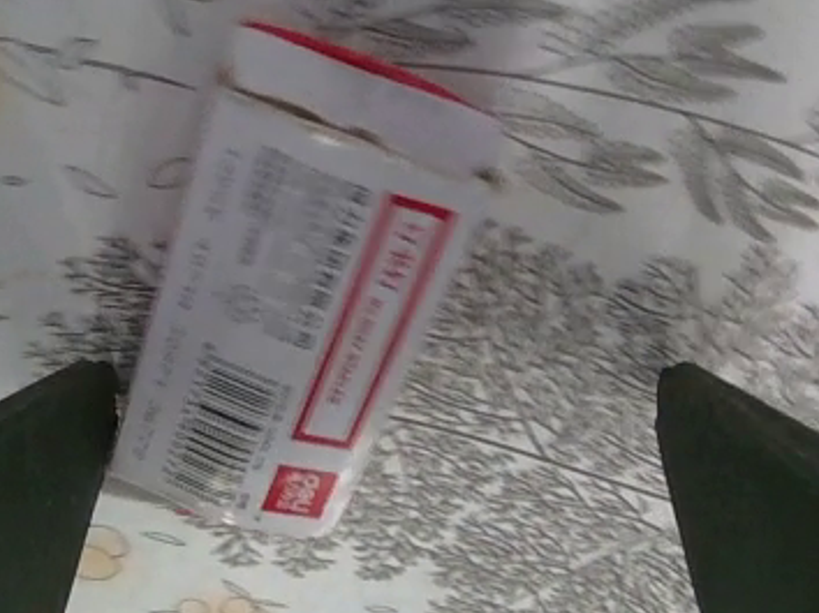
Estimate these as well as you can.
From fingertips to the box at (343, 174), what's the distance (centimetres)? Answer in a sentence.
The distance separating the box from the fingertips is 4 centimeters.
